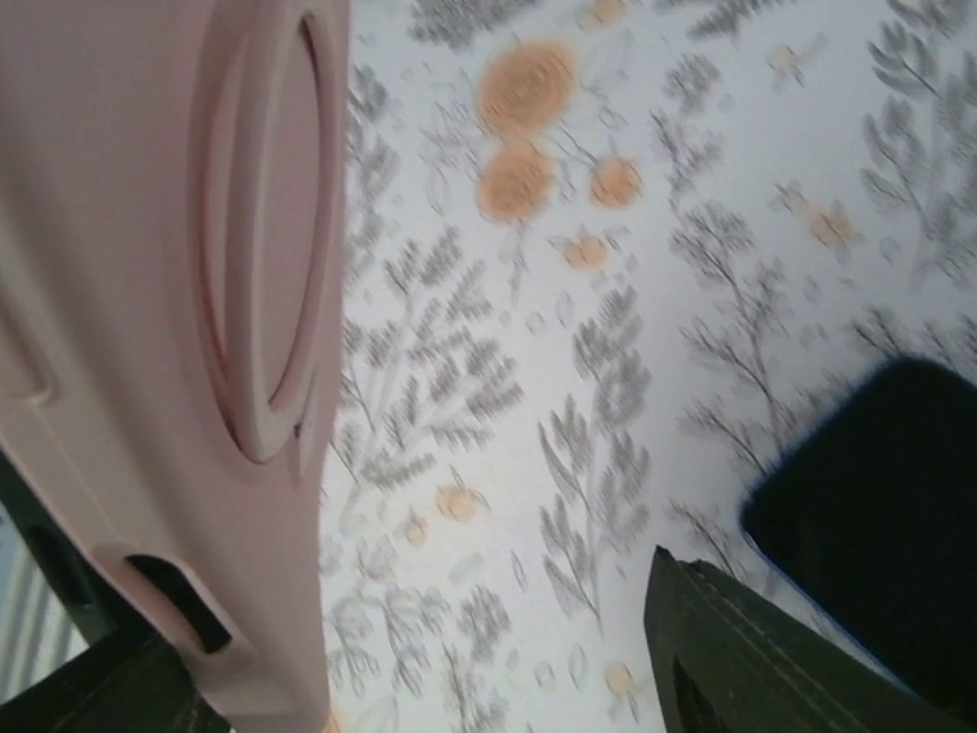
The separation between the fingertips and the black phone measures 0.14 m.
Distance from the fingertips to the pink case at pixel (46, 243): 0.07 m.
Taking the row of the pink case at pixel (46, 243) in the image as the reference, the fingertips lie below it.
